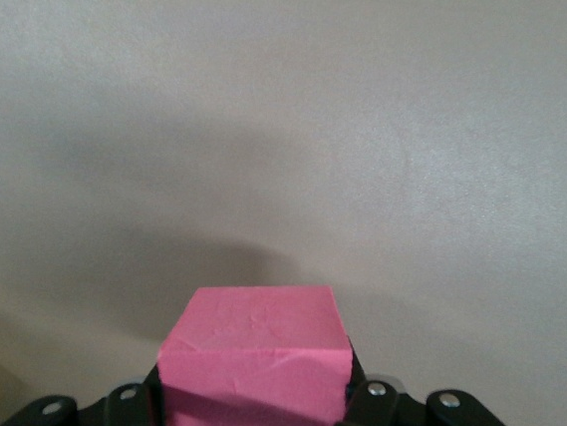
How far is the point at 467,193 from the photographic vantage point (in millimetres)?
217

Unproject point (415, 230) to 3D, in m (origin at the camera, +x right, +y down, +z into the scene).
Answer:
(0.076, 0.010, 0.221)

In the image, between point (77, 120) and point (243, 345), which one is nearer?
point (243, 345)

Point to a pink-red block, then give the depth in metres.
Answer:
[255,352], 0.110 metres

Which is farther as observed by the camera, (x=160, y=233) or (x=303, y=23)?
(x=160, y=233)

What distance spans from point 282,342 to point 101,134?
0.549 feet

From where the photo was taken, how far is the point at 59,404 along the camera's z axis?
0.347 ft

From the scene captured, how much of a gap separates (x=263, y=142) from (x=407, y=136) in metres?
0.080

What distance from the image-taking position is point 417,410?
0.110m

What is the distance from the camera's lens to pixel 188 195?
221 mm

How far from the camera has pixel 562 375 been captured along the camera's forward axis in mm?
233

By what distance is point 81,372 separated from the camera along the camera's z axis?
0.789ft

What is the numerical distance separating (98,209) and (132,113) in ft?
0.193

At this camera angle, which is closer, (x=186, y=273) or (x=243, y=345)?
(x=243, y=345)

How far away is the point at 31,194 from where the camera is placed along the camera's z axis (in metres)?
0.222

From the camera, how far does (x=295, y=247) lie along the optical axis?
225 mm

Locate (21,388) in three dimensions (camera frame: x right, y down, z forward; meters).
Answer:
(-0.165, 0.110, 0.243)

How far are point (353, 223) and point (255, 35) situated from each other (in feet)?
0.383
